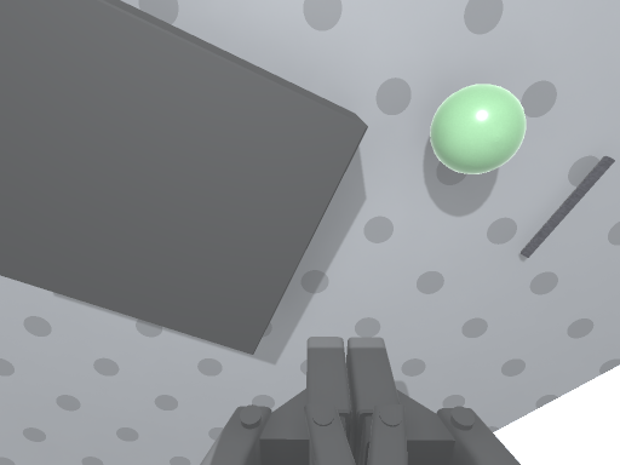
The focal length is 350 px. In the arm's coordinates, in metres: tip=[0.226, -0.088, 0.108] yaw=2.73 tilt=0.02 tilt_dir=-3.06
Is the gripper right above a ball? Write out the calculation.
Ball: pixel (477, 128)
Where the gripper would land: (323, 215)
Offset right in the picture: about 0.060 m
Offset up in the picture: about 0.055 m
Picture right, in the arm's axes = (cos(yaw), sin(yaw)) = (cos(2.73), sin(2.73)) = (-0.916, 0.400)
Picture up, in the arm's axes = (-sin(yaw), cos(yaw)) = (-0.400, -0.916)
Move = offset right * picture right + offset up * picture up = 0.060 * (-0.916, 0.400) + 0.055 * (-0.400, -0.916) = (-0.077, -0.026) m
New position = tip + move = (0.226, -0.088) + (-0.077, -0.026) = (0.149, -0.114) m
Length of the move = sqrt((-0.077)^2 + (-0.026)^2) = 0.081 m
Lined up (within 0.02 m)? 0.081 >= 0.02, so no
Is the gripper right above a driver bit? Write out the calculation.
Driver bit: pixel (568, 205)
Where the gripper would land: (323, 215)
Offset right in the picture: about 0.136 m
Offset up in the picture: about 0.008 m
Picture right, in the arm's axes = (cos(yaw), sin(yaw)) = (cos(2.73), sin(2.73)) = (-0.916, 0.400)
Picture up, in the arm's axes = (-sin(yaw), cos(yaw)) = (-0.400, -0.916)
Move = offset right * picture right + offset up * picture up = 0.136 * (-0.916, 0.400) + 0.008 * (-0.400, -0.916) = (-0.128, 0.047) m
New position = tip + move = (0.226, -0.088) + (-0.128, 0.047) = (0.098, -0.041) m
Length of the move = sqrt((-0.128)^2 + 0.047^2) = 0.136 m
Lined up (within 0.02 m)? 0.136 >= 0.02, so no
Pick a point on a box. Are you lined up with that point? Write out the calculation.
Box: pixel (158, 168)
Where the gripper would land: (323, 215)
Offset right in the picture: about -0.071 m
Offset up in the picture: about 0.039 m
Picture right, in the arm's axes = (cos(yaw), sin(yaw)) = (cos(2.73), sin(2.73)) = (-0.916, 0.400)
Picture up, in the arm's axes = (-sin(yaw), cos(yaw)) = (-0.400, -0.916)
Move = offset right * picture right + offset up * picture up = -0.071 * (-0.916, 0.400) + 0.039 * (-0.400, -0.916) = (0.049, -0.064) m
New position = tip + move = (0.226, -0.088) + (0.049, -0.064) = (0.275, -0.152) m
Length of the move = sqrt(0.049^2 + (-0.064)^2) = 0.081 m
Lined up (within 0.02 m)? 0.081 >= 0.02, so no
